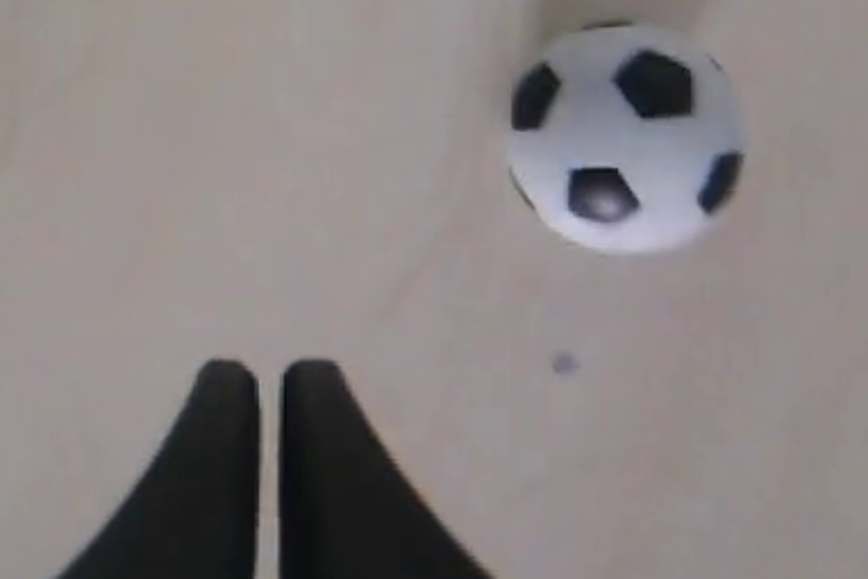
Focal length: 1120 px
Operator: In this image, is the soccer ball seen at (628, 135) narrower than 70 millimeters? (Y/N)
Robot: Y
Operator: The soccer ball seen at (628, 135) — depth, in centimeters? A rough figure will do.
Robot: It's 16 centimeters away.
